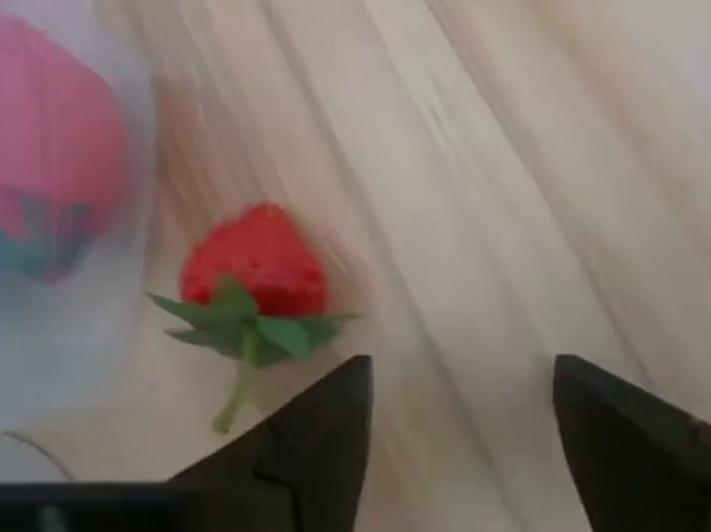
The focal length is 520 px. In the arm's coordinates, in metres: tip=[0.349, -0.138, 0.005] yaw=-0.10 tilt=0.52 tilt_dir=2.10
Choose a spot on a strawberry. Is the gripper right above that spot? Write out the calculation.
Strawberry: pixel (250, 277)
Going straight down, the gripper lands at: (484, 369)
Offset right in the picture ~ -0.043 m
Offset up in the picture ~ 0.020 m
Picture right, in the arm's axes = (cos(yaw), sin(yaw)) = (cos(-0.10), sin(-0.10)) = (0.995, -0.100)
Picture up, in the arm's axes = (-sin(yaw), cos(yaw)) = (0.100, 0.995)
Move = offset right * picture right + offset up * picture up = -0.043 * (0.995, -0.100) + 0.020 * (0.100, 0.995) = (-0.041, 0.024) m
Target = tip + move = (0.349, -0.138) + (-0.041, 0.024) = (0.308, -0.114) m
Distance to move = sqrt((-0.041)**2 + 0.024**2) = 0.048 m
Lined up (within 0.02 m)? 0.048 >= 0.02, so no
